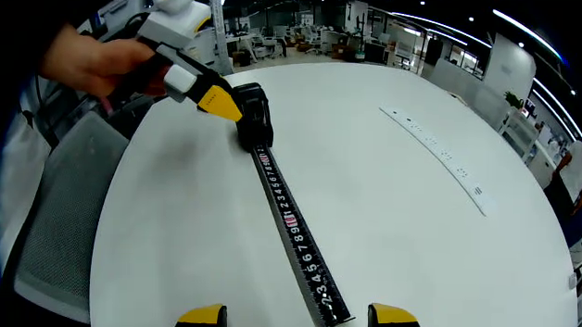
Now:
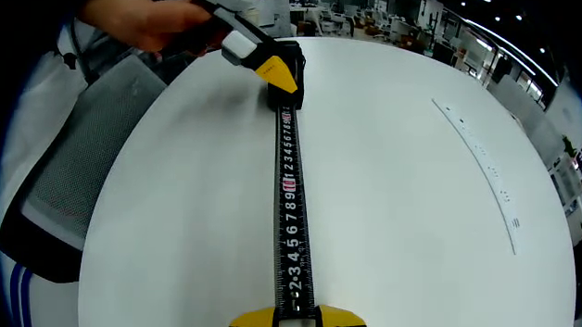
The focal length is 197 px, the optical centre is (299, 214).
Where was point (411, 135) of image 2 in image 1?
[369, 147]
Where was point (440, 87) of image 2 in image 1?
[383, 92]
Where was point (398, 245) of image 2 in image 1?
[386, 242]
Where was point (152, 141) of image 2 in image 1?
[130, 198]
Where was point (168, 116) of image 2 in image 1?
[138, 170]
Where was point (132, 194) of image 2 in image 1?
[126, 256]
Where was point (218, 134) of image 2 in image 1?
[198, 183]
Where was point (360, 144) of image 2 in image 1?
[330, 166]
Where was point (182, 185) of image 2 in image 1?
[178, 238]
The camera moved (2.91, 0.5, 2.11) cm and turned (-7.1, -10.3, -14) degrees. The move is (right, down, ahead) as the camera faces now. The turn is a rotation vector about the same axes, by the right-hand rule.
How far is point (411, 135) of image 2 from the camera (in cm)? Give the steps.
In image 1: (369, 147)
Lens distortion: too large to triangulate
Depth by eye ≈ 20.6 cm
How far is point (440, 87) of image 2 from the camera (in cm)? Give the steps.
In image 1: (383, 92)
Lens distortion: too large to triangulate
Depth by eye ≈ 30.4 cm
